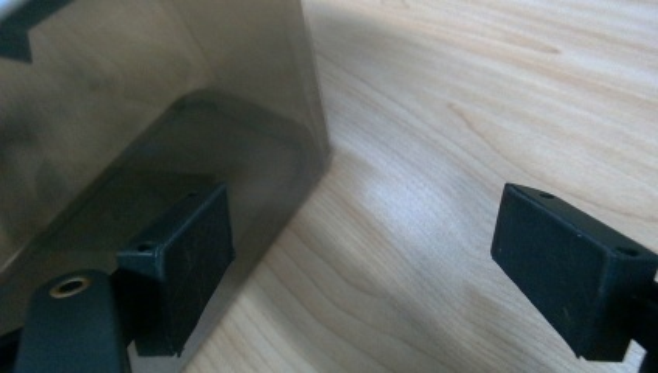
[INFO] pixel column 564, row 62 depth (from camera): 0.166 m
[INFO] pixel column 353, row 122 depth (from camera): 0.178 m
[INFO] pixel column 371, row 160 depth (from camera): 0.164 m
[INFO] pixel column 281, row 205 depth (from camera): 0.162 m
[INFO] pixel column 128, row 322 depth (from camera): 0.066 m
